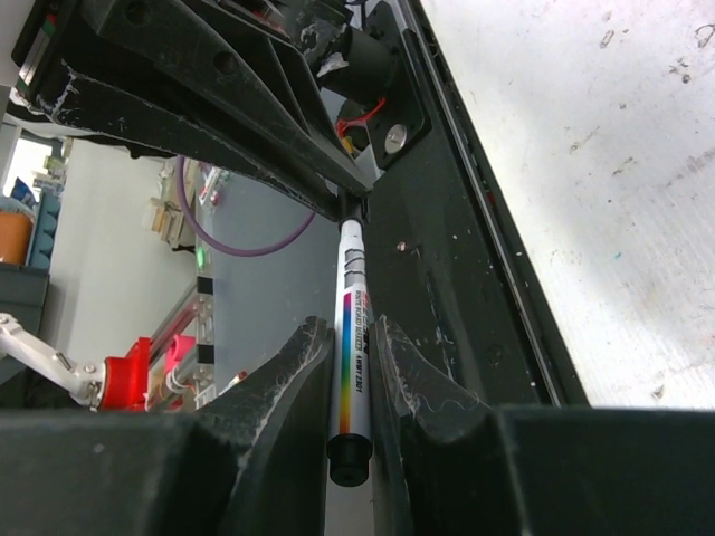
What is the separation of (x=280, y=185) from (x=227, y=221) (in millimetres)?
624

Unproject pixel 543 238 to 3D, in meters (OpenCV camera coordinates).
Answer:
(0.123, -0.020, 0.318)

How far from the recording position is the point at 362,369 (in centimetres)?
12.4

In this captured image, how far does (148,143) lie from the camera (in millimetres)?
181

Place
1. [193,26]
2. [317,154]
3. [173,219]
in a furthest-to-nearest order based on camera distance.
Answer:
[173,219], [317,154], [193,26]

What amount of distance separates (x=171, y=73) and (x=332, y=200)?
0.080m

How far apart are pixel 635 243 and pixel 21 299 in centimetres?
249.1

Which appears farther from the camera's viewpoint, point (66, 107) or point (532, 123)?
point (532, 123)

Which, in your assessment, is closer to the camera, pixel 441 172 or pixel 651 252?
pixel 651 252

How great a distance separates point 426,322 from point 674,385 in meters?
0.182

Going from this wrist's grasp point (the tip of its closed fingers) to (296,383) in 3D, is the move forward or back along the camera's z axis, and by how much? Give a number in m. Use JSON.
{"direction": "back", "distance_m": 0.061}

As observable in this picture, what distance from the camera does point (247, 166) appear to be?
0.646 ft

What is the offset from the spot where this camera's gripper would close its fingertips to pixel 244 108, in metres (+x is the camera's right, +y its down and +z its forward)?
(-0.040, -0.078, 0.032)

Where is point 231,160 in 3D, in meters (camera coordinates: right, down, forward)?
(-0.050, -0.043, 0.194)

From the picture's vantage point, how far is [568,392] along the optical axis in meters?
0.287

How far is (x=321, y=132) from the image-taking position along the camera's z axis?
8.69 inches

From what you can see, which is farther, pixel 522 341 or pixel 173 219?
pixel 173 219

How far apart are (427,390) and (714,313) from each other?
21.8 centimetres

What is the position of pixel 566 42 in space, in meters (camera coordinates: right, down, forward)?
(0.145, -0.156, 0.331)

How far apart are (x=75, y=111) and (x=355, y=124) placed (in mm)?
380

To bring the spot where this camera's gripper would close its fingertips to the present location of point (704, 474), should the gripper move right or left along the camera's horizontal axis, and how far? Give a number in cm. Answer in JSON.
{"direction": "right", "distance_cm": 2.4}

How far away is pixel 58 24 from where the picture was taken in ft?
0.496

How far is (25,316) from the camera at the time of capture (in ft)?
6.959

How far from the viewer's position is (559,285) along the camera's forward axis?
0.993ft

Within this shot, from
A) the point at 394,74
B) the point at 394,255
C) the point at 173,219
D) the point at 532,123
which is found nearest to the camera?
the point at 532,123

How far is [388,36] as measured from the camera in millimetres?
503

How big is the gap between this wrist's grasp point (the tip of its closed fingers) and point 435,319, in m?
0.241
